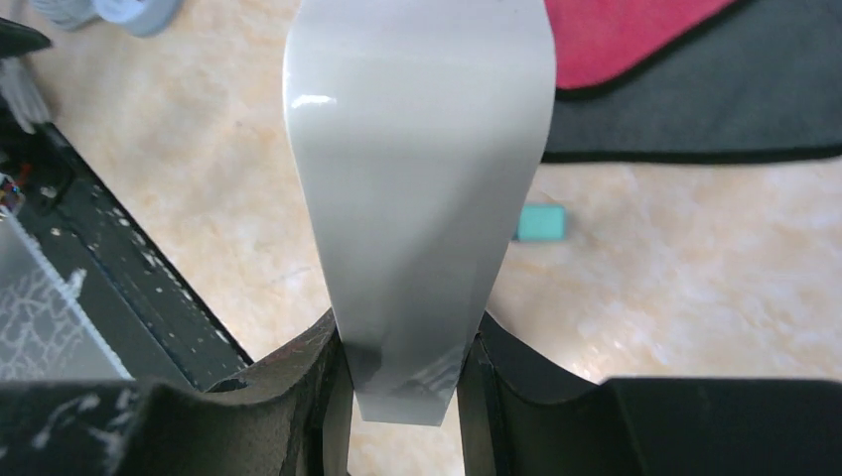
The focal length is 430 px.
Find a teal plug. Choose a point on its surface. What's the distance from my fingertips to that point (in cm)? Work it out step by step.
Where the fingertips would meet: pixel (409, 300), depth ~ 14.9 cm
Teal plug: pixel (542, 217), depth ~ 31.7 cm
Forward = object depth - fingertip depth = 31.7 - 14.9 = 16.8 cm
Right of the fingertips ~ 9.3 cm
Down from the fingertips ~ -3.8 cm
Distance = sqrt(forward**2 + right**2 + down**2) = sqrt(16.8**2 + 9.3**2 + (-3.8)**2) = 19.6 cm
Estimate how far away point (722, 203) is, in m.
0.313
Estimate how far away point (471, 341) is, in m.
0.100
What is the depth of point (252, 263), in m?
0.433
